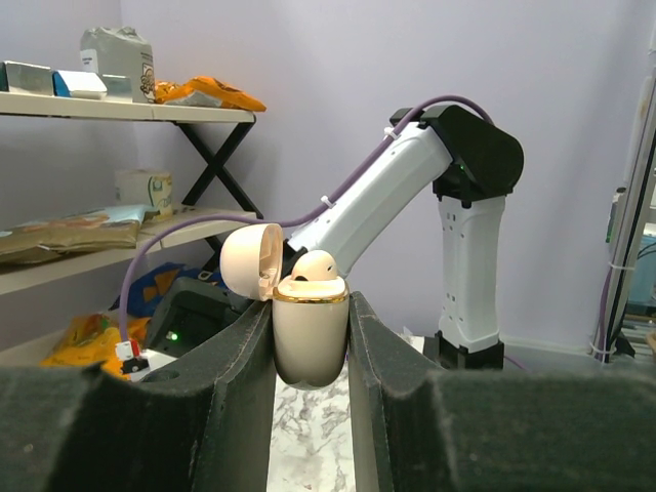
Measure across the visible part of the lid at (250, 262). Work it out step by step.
Actual size ≈ 2.3 cm
Edges: (248, 297), (253, 225)
Size in the image = sqrt((253 - 248)^2 + (297 - 225)^2) = 72 px
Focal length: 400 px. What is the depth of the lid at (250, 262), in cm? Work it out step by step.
Distance = focal length * actual size / size in the image = 400 * 2.3 / 72 = 12.8 cm
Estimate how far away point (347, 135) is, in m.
0.821
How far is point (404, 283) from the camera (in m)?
0.872
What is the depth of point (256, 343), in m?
0.094
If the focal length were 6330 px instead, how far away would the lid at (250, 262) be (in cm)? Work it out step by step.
Distance = focal length * actual size / size in the image = 6330 * 2.3 / 72 = 202.2 cm
